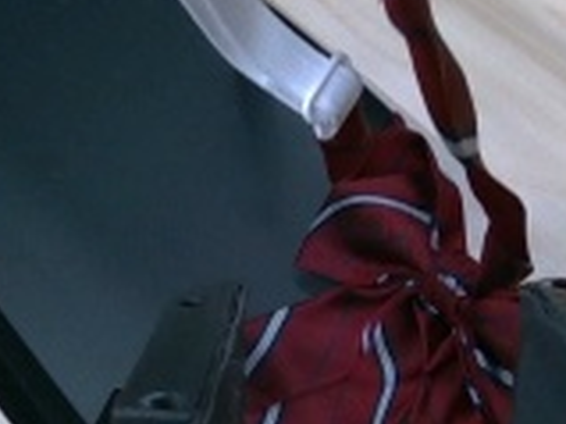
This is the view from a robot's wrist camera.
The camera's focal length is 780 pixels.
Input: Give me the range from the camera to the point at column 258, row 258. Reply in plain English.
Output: Seen from the camera, the point at column 258, row 258 lies at a depth of 27.1 cm.
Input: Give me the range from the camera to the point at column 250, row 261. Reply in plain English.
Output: Seen from the camera, the point at column 250, row 261 lies at a depth of 27.1 cm.
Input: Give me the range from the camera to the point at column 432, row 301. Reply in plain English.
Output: Seen from the camera, the point at column 432, row 301 lies at a depth of 21.0 cm.
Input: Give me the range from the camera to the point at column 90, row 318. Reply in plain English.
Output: Seen from the camera, the point at column 90, row 318 lies at a depth of 27.4 cm.
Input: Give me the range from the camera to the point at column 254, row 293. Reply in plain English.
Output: Seen from the camera, the point at column 254, row 293 lies at a depth of 26.5 cm.
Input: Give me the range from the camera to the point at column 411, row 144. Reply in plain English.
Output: Seen from the camera, the point at column 411, row 144 lies at a depth of 22.6 cm.
